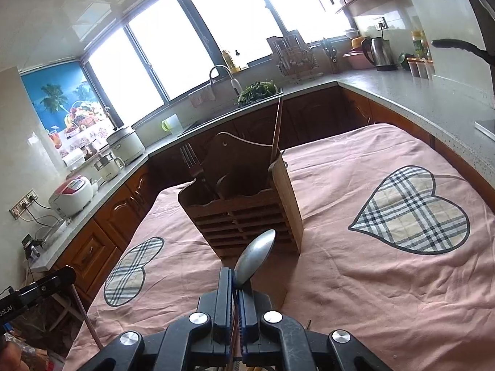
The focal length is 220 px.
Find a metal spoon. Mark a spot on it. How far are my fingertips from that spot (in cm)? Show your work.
Where the fingertips would meet: at (233, 277), depth ≈ 12.9 cm
Metal spoon: at (257, 251), depth ≈ 10.7 cm
Forward = object depth - fingertip depth = 10.7 - 12.9 = -2.2 cm
Right of the fingertips ≈ 1.2 cm
Down from the fingertips ≈ -1.9 cm
Straight-line distance = √(forward² + right² + down²) = √((-2.2)² + 1.2² + (-1.9)²) = 3.1 cm
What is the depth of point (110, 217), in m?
1.177
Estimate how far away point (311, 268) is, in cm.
27.9
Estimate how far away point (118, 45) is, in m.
1.612
